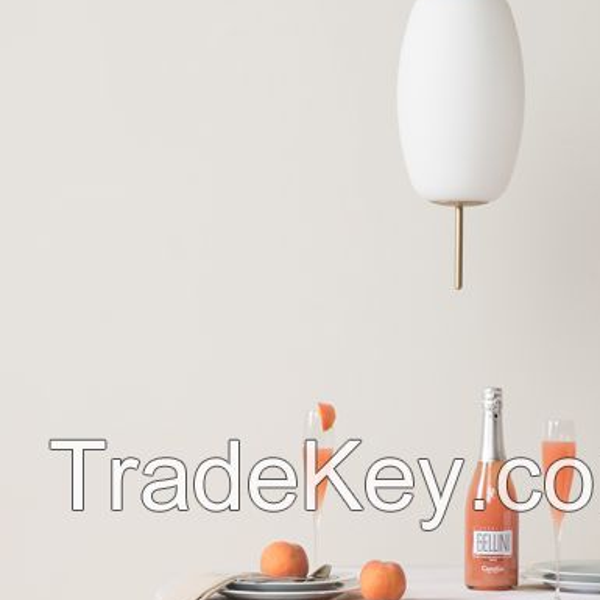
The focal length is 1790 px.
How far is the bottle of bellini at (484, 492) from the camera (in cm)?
283.2
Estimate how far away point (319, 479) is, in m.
2.834
